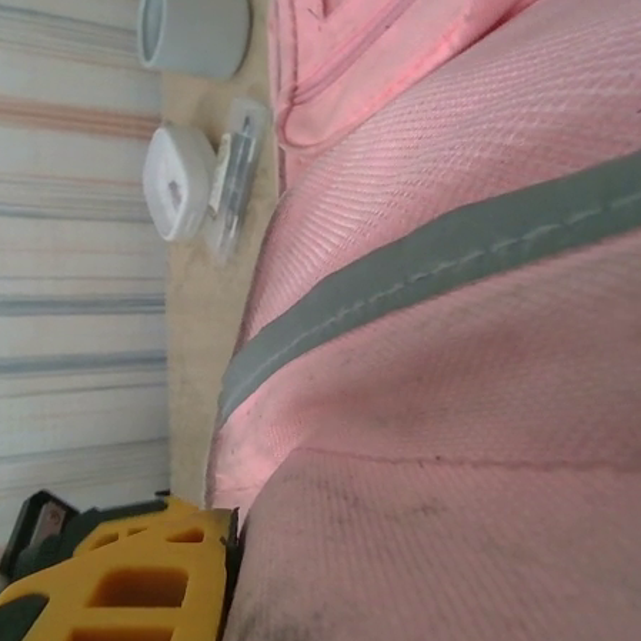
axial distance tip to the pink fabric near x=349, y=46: 16 centimeters
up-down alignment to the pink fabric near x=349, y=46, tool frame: Up: 7 centimeters
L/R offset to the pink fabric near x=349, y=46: Right: 3 centimeters
